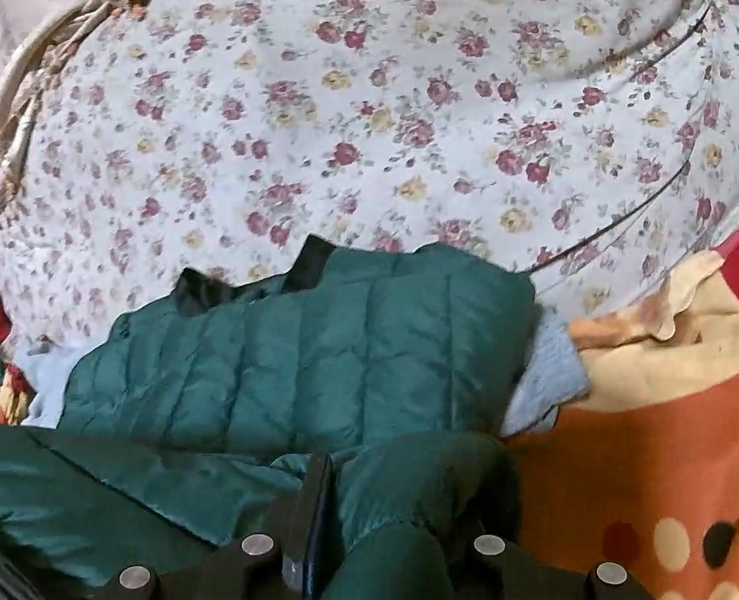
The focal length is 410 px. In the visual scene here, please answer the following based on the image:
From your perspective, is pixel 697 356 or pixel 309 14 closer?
pixel 697 356

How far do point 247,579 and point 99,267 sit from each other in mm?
603

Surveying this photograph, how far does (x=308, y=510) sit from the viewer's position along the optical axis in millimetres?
83

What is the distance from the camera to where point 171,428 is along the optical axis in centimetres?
25.4

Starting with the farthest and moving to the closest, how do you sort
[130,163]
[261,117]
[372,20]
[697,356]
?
1. [130,163]
2. [261,117]
3. [372,20]
4. [697,356]

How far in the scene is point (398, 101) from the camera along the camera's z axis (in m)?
0.37

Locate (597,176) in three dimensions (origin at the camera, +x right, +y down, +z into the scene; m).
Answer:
(0.203, -0.118, 0.316)

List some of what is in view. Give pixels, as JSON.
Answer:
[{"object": "jacket", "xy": [49, 483]}]

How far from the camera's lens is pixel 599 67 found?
31.5cm

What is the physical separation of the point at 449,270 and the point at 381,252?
73 mm

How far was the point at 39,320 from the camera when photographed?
0.58 meters

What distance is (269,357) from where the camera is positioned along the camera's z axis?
0.28 m

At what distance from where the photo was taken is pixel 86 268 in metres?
0.53

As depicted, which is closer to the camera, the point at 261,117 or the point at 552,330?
the point at 552,330

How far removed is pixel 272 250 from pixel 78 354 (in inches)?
13.97

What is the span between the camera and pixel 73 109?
0.45 metres

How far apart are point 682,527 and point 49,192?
35.06 inches

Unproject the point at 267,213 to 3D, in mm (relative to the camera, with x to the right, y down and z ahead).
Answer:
(-105, -93, 412)
